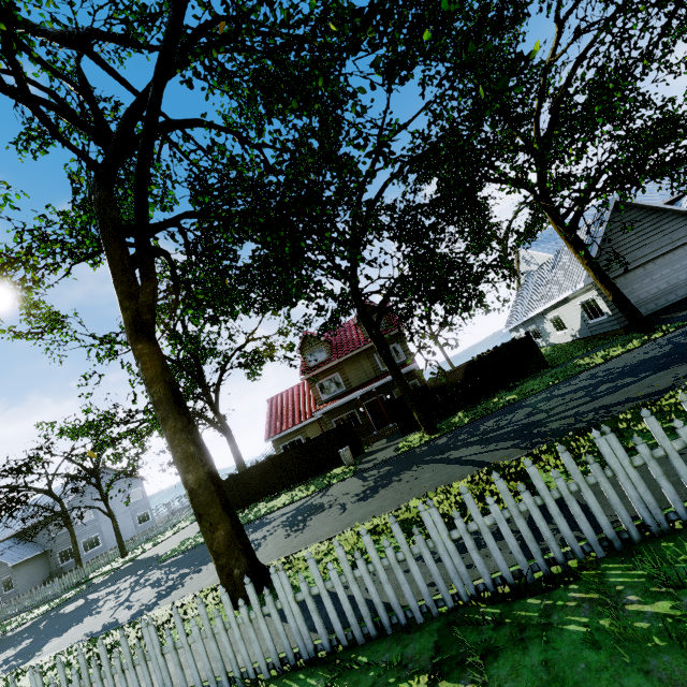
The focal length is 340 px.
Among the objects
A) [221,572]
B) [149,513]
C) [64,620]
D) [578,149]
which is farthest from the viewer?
[149,513]

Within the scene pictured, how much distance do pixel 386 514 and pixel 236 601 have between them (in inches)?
140

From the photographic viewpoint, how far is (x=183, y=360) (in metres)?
27.9

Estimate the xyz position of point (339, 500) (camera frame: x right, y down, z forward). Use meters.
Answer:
(-0.13, 5.44, 11.88)

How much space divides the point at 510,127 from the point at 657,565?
15.1ft

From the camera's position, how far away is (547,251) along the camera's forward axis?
26797 mm

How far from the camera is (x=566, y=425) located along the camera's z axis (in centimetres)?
841

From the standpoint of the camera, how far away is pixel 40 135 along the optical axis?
42.2 feet

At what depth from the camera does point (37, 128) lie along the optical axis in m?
12.4

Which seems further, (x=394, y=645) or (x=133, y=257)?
(x=133, y=257)

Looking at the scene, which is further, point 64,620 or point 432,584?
point 64,620

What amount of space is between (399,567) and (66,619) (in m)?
18.1

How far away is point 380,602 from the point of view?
388cm

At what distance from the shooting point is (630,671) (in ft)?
7.41

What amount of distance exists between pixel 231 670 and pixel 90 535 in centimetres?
4357

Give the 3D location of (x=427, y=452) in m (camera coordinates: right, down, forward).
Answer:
(3.15, 4.08, 12.85)

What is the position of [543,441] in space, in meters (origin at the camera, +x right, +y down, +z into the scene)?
(4.72, 2.31, 8.09)

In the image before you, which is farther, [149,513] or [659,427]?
[149,513]

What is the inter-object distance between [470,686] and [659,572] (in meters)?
1.85

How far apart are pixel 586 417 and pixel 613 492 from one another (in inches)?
227

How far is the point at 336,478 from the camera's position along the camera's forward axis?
53.0ft

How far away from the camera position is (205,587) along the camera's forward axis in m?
9.45

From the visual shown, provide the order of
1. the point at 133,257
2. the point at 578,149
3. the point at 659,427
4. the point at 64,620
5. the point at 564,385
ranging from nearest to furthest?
1. the point at 659,427
2. the point at 133,257
3. the point at 578,149
4. the point at 564,385
5. the point at 64,620
